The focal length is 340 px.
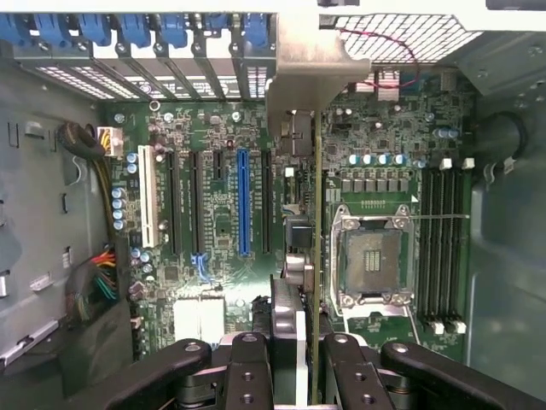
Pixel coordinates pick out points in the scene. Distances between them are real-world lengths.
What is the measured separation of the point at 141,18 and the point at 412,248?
273 mm

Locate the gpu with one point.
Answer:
(317, 213)

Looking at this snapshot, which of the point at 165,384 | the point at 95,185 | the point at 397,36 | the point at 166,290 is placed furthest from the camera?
the point at 166,290

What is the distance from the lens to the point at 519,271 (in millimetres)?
250

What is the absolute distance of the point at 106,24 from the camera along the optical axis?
0.167m

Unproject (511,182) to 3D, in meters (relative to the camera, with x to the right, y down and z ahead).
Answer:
(0.186, -0.021, 0.258)

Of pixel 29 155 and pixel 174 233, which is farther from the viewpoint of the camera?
pixel 174 233

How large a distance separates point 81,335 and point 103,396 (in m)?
0.164

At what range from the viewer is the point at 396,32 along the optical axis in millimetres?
181

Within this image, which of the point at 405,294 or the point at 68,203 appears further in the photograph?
the point at 405,294

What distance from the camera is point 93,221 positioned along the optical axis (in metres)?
0.274

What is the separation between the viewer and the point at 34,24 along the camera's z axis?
16.9 cm

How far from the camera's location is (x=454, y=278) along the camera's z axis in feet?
1.009

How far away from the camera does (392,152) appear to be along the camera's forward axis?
298mm

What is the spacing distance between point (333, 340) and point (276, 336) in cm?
1.9

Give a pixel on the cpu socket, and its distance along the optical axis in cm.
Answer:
[370,257], 30.5 cm

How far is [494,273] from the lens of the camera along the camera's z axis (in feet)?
0.910

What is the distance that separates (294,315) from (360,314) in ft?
0.659

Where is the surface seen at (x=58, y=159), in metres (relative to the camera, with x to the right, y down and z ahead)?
(-0.148, -0.034, 0.230)
